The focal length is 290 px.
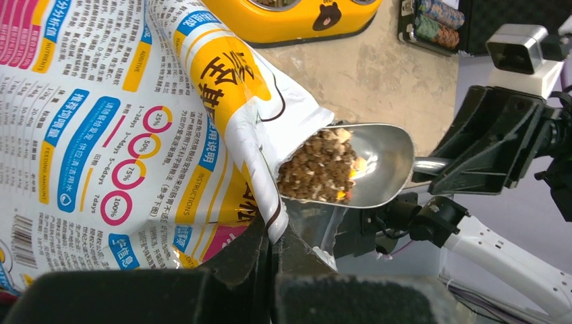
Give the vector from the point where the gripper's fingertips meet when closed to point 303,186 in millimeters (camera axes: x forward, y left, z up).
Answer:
(75, -18, 7)

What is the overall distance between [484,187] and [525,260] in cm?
27.7

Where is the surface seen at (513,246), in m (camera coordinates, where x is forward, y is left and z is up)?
(0.482, -0.375, -0.137)

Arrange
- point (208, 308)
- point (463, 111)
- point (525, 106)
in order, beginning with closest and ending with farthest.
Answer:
point (208, 308) → point (525, 106) → point (463, 111)

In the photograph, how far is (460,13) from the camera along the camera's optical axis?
64.7cm

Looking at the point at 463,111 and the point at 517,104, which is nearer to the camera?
the point at 517,104

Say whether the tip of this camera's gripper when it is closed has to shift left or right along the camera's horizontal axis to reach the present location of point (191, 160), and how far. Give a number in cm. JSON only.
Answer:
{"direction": "left", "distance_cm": 4.4}

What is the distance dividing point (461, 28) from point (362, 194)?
0.615m

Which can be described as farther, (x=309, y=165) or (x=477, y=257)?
(x=477, y=257)

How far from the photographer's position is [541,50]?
262mm

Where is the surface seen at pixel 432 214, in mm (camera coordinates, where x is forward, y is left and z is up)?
(530, -261, -92)

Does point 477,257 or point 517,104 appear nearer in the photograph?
point 517,104

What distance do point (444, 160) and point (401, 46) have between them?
403 mm

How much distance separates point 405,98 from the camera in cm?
63.8

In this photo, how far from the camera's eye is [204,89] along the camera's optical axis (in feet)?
0.379

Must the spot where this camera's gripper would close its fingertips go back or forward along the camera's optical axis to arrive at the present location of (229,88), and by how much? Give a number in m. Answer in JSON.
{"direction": "back", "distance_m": 0.033}

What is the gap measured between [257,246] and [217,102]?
5.7 centimetres

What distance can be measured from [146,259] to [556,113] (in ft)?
1.135

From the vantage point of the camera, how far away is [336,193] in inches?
9.52

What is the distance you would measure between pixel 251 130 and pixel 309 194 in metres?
0.124

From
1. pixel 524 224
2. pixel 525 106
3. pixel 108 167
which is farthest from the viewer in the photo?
pixel 524 224

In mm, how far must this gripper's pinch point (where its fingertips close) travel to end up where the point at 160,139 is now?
72

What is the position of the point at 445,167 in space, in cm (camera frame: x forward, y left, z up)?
(29.4, -15.8, -0.3)

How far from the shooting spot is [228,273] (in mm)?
70

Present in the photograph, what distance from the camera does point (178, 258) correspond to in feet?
0.469

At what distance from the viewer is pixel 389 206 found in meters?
0.626

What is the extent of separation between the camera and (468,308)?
0.792 m
